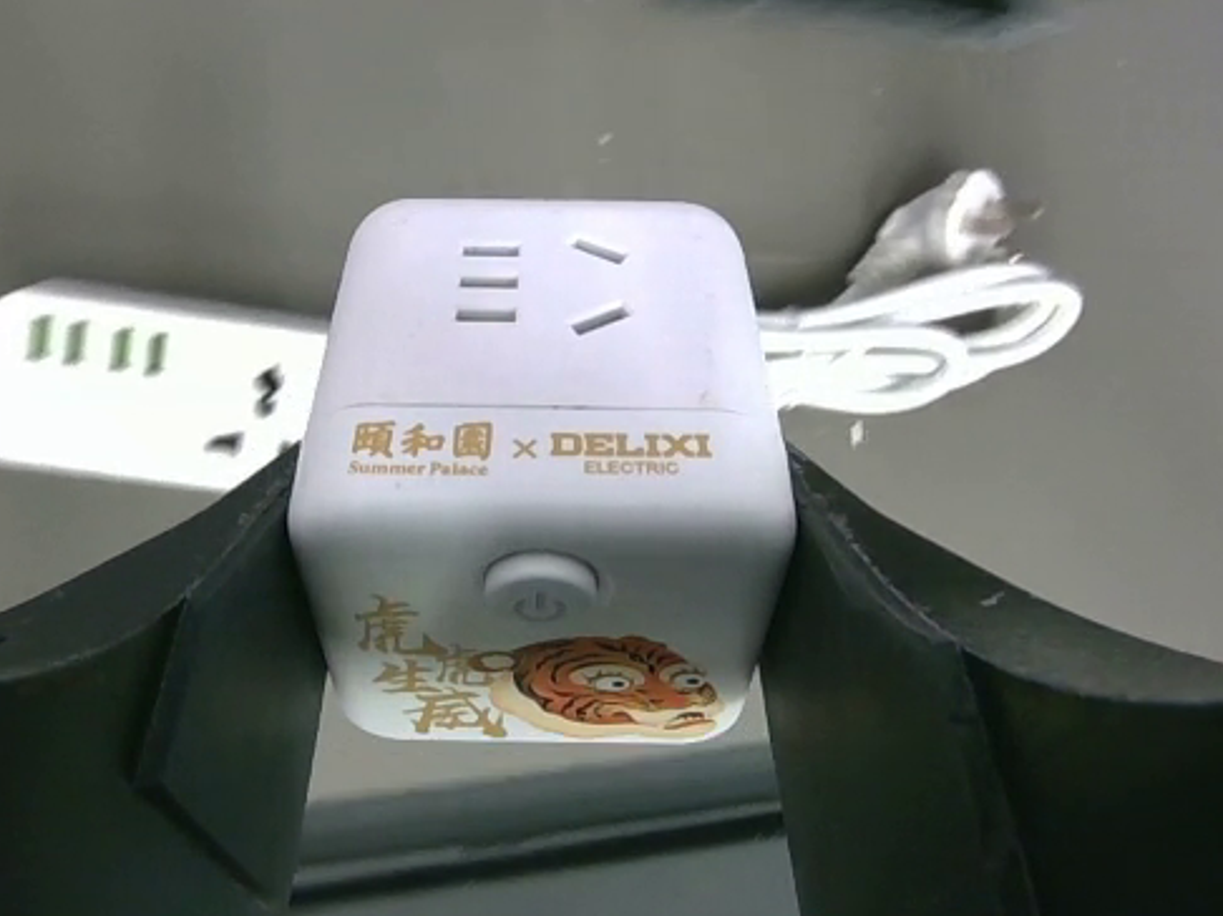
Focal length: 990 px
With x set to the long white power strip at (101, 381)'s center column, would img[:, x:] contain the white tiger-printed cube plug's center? yes
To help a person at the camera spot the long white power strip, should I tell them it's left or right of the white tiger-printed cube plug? left
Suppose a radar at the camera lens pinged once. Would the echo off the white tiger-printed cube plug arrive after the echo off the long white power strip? no
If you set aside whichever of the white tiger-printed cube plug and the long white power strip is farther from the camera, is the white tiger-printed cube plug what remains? yes
